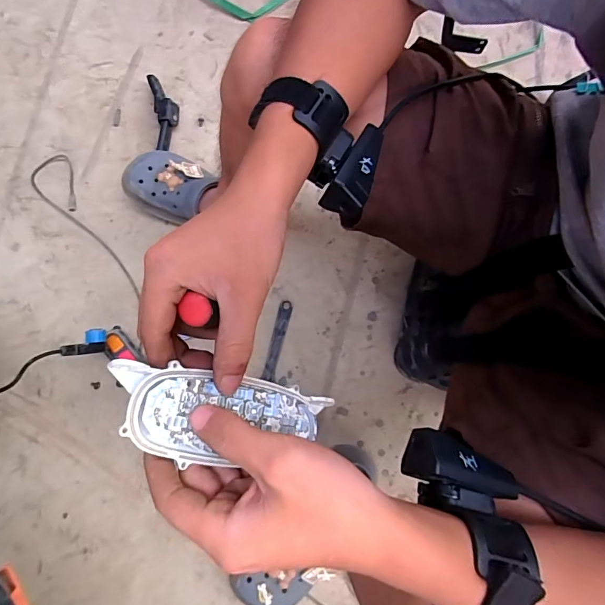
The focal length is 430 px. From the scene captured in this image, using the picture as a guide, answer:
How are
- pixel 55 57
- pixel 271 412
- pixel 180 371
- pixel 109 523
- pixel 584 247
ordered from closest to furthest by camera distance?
pixel 180 371 → pixel 271 412 → pixel 584 247 → pixel 109 523 → pixel 55 57

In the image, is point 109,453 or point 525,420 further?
point 109,453

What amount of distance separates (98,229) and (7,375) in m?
0.30

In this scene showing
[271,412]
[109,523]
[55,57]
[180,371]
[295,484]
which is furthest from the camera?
[55,57]

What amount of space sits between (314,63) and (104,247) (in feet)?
2.04

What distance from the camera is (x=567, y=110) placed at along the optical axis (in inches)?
15.98

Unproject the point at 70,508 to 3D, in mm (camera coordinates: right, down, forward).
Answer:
(-379, 331, 695)

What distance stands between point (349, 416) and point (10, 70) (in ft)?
3.18

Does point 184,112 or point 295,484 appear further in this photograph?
point 184,112

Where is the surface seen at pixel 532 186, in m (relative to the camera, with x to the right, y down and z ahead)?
(0.217, -0.112, 0.414)

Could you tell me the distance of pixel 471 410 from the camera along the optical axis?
442mm

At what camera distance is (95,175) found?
79.1 centimetres

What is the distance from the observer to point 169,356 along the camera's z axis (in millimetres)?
252

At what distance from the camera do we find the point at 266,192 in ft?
0.83

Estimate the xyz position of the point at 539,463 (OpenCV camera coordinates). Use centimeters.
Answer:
(17.9, 12.1, 35.3)

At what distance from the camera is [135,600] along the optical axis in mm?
692

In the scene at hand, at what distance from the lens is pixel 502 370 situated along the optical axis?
454 mm

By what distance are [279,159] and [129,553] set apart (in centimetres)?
71.3

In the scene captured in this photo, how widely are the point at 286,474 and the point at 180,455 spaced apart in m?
0.07

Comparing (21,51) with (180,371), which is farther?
(21,51)

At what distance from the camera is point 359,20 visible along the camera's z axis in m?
0.28

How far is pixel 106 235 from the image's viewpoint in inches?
30.24

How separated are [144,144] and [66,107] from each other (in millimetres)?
184
